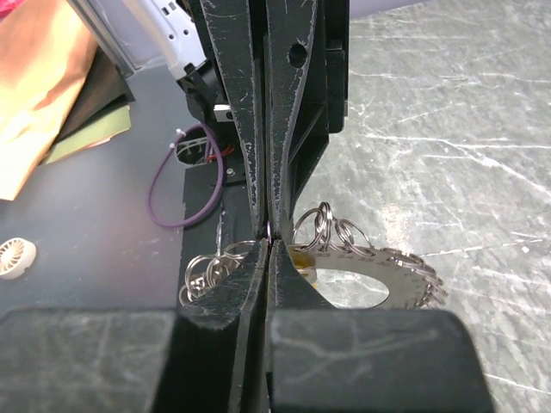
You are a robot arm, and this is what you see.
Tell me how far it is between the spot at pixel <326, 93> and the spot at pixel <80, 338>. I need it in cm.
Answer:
About 16.4cm
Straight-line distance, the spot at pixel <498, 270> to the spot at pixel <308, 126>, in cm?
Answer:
About 31.5cm
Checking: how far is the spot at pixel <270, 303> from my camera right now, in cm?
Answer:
About 8.1cm
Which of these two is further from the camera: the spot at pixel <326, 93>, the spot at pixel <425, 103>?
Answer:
The spot at pixel <425, 103>
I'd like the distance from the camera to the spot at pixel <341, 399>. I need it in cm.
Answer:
About 2.9cm
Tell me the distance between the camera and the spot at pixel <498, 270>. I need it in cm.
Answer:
About 36.2cm
